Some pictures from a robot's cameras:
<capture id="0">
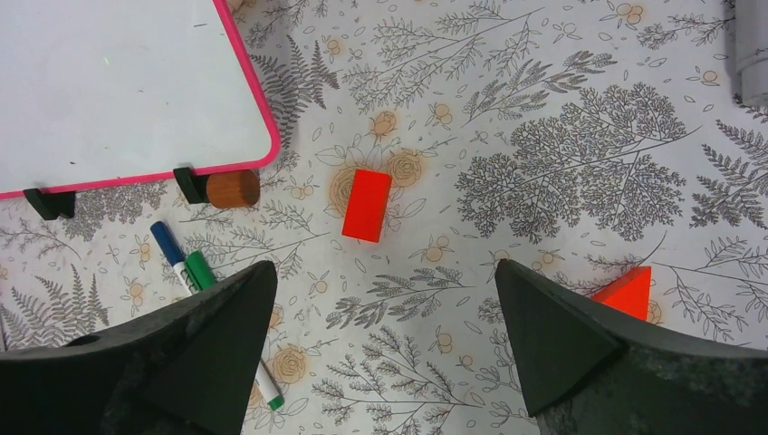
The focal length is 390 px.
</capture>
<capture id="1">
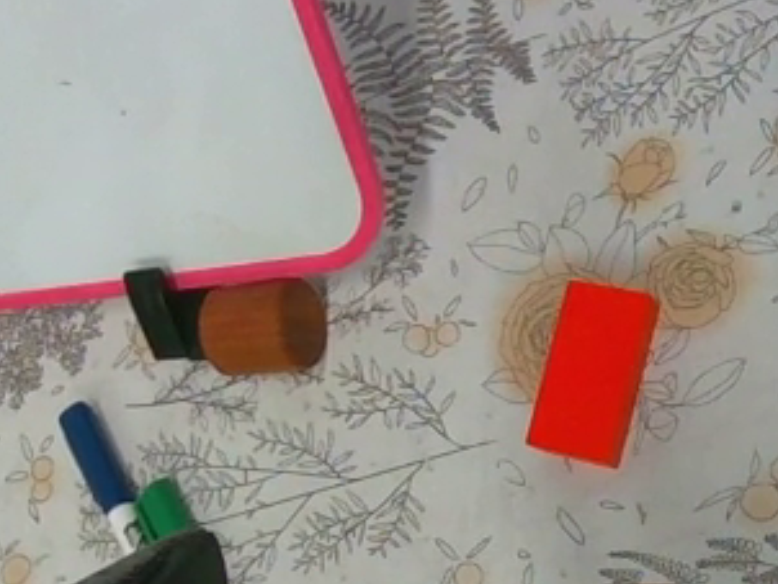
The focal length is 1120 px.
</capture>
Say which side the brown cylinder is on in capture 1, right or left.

Left.

